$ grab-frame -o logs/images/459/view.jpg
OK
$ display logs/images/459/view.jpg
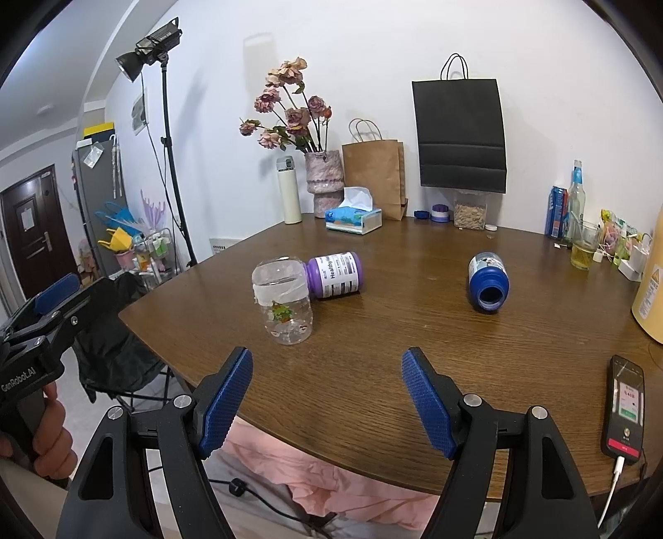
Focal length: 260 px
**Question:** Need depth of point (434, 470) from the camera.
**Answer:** About 5.8 inches

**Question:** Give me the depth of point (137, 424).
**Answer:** About 2.3 inches

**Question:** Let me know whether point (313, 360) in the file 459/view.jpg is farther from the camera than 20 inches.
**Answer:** No

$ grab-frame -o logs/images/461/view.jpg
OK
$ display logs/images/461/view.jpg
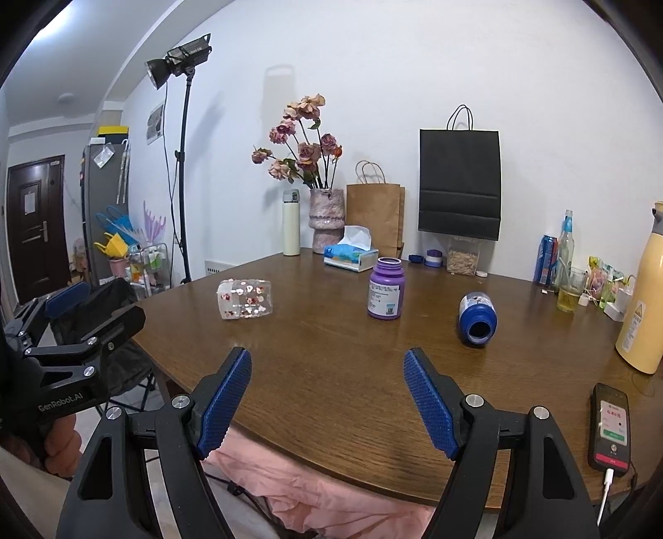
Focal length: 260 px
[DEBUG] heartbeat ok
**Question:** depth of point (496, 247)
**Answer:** About 28.1 inches

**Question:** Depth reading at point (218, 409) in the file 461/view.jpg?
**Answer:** About 2.8 inches

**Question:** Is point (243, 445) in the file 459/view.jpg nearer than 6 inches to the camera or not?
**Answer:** No

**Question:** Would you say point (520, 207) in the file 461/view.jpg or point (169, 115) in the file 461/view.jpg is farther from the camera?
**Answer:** Point (169, 115) in the file 461/view.jpg

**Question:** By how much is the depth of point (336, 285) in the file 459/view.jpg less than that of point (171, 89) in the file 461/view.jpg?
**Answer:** 35.6 inches

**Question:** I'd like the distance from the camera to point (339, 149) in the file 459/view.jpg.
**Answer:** About 32.8 inches

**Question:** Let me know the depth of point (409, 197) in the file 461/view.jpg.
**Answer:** About 32.1 inches

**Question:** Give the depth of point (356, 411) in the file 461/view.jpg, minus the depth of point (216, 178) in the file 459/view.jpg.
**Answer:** -38.1 inches

